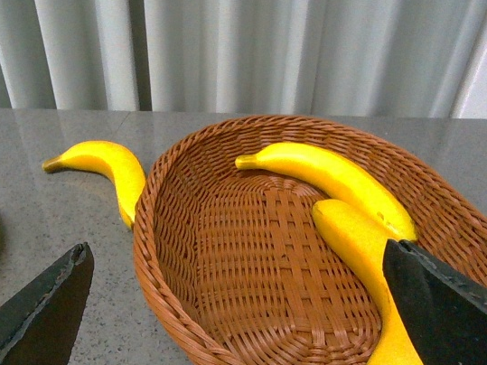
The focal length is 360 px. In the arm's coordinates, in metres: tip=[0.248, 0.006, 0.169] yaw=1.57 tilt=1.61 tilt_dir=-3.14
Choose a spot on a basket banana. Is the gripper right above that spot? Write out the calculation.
Basket banana: at (317, 165)
Spot straight below the gripper: below the picture
Offset right in the picture: about 0.110 m
Offset up in the picture: about 0.254 m
Picture right, in the arm's axes = (cos(yaw), sin(yaw)) = (cos(1.57), sin(1.57)) = (0.001, 1.000)
Picture up, in the arm's axes = (-sin(yaw), cos(yaw)) = (-1.000, 0.001)
Move = offset right * picture right + offset up * picture up = 0.110 * (0.001, 1.000) + 0.254 * (-1.000, 0.001) = (-0.254, 0.110) m
Goal = tip + move = (0.248, 0.006) + (-0.254, 0.110) = (-0.006, 0.116) m
Distance to move = sqrt((-0.254)^2 + 0.110^2) = 0.277 m
Lined up (within 0.02 m)? 0.277 >= 0.02, so no
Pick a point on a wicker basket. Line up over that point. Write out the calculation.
Wicker basket: at (243, 283)
Spot straight below the gripper: below the picture
Offset right in the picture: about 0.022 m
Offset up in the picture: about 0.127 m
Picture right, in the arm's axes = (cos(yaw), sin(yaw)) = (cos(1.57), sin(1.57)) = (0.001, 1.000)
Picture up, in the arm's axes = (-sin(yaw), cos(yaw)) = (-1.000, 0.001)
Move = offset right * picture right + offset up * picture up = 0.022 * (0.001, 1.000) + 0.127 * (-1.000, 0.001) = (-0.127, 0.022) m
Goal = tip + move = (0.248, 0.006) + (-0.127, 0.022) = (0.121, 0.028) m
Distance to move = sqrt((-0.127)^2 + 0.022^2) = 0.129 m
Lined up before moving (within 0.02 m)? 0.129 >= 0.02, so no
